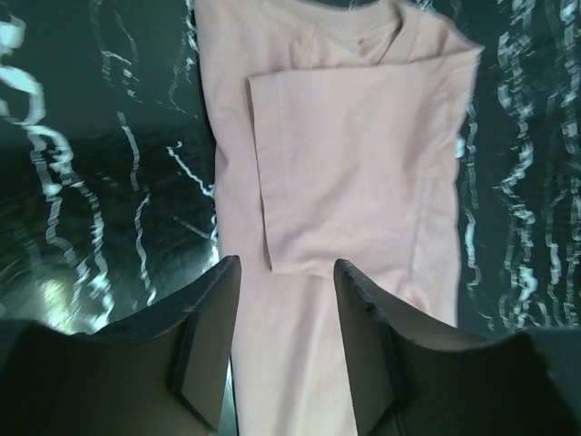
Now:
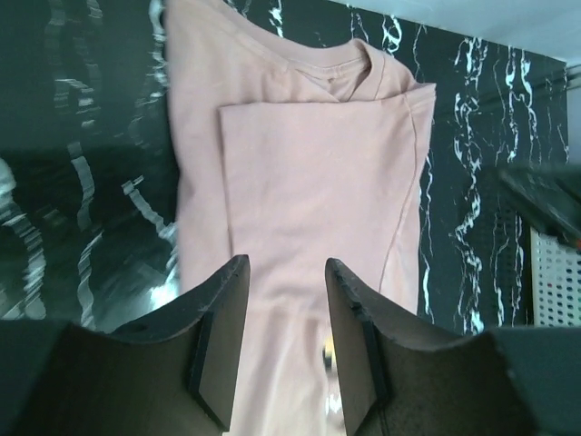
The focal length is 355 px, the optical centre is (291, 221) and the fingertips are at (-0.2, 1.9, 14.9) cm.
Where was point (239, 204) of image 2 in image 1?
[269, 172]
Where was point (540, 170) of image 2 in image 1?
out of view
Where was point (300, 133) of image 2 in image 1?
[330, 99]
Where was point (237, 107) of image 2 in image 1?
[265, 77]
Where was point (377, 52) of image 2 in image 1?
[409, 8]
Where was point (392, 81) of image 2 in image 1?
[427, 37]
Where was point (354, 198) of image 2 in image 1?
[386, 160]
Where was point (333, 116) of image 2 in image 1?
[363, 81]
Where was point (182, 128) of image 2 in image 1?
[214, 100]
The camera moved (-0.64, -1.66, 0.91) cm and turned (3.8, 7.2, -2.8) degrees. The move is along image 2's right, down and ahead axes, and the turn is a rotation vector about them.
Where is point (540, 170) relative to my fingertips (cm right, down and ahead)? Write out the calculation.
Same point in image 1: out of view, so can't triangulate
Depth by eye: about 27.4 cm
Right of the camera: about 19.5 cm
Down from the camera: about -4.0 cm
From the fingertips = (right, down, depth) - fingertips = (19.5, -4.0, 27.4) - (-0.2, 1.9, 14.9) = (19.7, -5.9, 12.5) cm
Between the fingers? no
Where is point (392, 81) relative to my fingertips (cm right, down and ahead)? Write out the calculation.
Same point in image 1: (427, 37)
Lens distortion: too large to triangulate
Depth by eye: about 34.0 cm
Right of the camera = (x - centre x) * depth / focal length = (392 - 291) * 34.0 / 355 = 9.7 cm
Down from the camera = (y - centre y) * depth / focal length = (81 - 221) * 34.0 / 355 = -13.4 cm
From the fingertips = (right, down, depth) - fingertips = (9.7, -13.4, 34.0) - (-0.2, 1.9, 14.9) = (9.9, -15.3, 19.1) cm
Between the fingers? no
